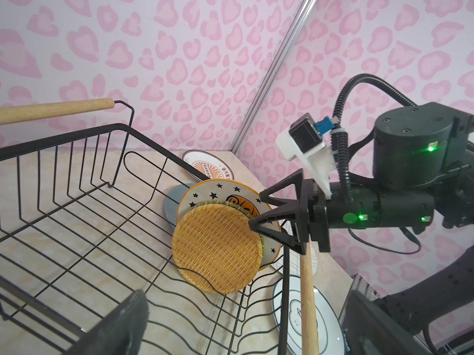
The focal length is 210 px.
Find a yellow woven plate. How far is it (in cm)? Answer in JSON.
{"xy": [216, 244], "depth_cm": 41.5}
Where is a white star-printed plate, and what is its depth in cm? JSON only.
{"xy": [222, 189], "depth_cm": 39.3}
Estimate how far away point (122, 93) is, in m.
0.56
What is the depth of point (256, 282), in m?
0.51
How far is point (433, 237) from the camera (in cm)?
63.4
